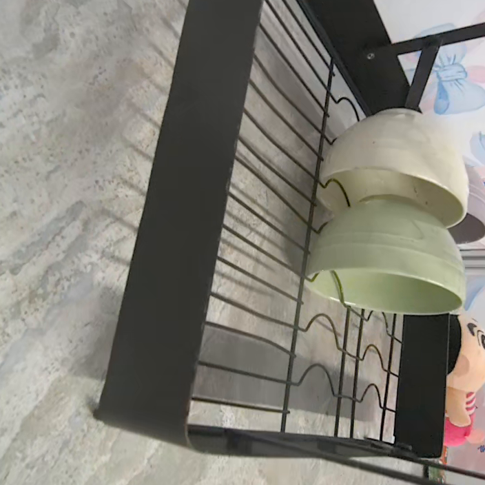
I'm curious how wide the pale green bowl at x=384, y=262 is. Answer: 9.7 cm
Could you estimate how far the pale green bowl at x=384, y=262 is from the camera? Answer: The camera is 28.7 cm from the pale green bowl at x=384, y=262.
